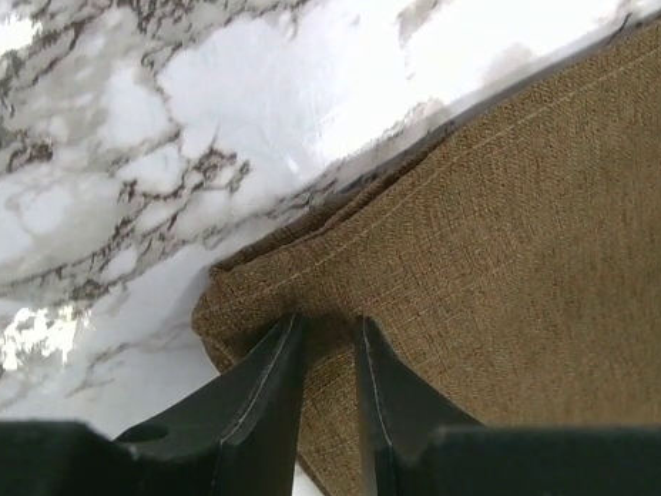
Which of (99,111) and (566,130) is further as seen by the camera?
(566,130)

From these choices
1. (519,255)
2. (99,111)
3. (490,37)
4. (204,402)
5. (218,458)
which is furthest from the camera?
(519,255)

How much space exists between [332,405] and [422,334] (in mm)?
33

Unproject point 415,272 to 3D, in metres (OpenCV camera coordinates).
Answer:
(0.024, 0.007, 0.154)

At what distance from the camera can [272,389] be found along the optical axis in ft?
0.312

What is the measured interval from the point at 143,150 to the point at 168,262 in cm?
2.8

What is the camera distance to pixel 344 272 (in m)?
0.146

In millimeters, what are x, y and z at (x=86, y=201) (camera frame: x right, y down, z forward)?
(-54, -10, 125)

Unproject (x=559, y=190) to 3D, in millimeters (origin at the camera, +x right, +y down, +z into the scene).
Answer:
(67, -17, 161)

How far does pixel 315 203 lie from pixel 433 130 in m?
0.037

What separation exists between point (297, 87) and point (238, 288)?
0.050 meters

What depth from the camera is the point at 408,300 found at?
0.157 meters

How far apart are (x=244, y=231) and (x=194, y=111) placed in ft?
0.102

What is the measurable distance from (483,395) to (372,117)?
0.099m

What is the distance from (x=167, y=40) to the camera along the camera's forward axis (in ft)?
0.387

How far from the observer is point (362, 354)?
11.4 cm

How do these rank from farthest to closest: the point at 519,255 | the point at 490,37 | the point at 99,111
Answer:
the point at 519,255, the point at 490,37, the point at 99,111

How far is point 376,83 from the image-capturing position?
137mm

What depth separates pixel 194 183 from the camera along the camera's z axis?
131 mm

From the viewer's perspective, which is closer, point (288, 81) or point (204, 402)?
point (204, 402)

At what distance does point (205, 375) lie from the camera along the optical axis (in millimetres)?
152

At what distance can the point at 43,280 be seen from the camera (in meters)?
0.128
